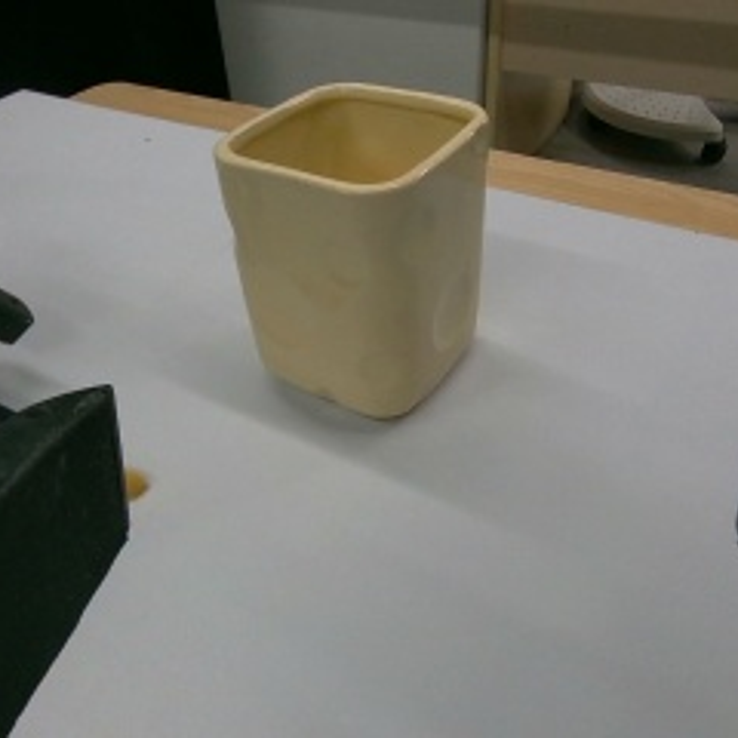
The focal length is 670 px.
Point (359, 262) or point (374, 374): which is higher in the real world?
Point (359, 262) is higher.
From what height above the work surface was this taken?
It's 8.0 inches up.
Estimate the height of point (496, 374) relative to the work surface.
It's 0.0 inches up.
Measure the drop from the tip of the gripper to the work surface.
I'd estimate 4.9 inches.
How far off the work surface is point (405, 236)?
It's 3.5 inches up.
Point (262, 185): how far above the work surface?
Its height is 4.1 inches.
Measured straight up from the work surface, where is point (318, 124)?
It's 3.8 inches up.
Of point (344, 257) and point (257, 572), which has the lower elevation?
It's point (257, 572).
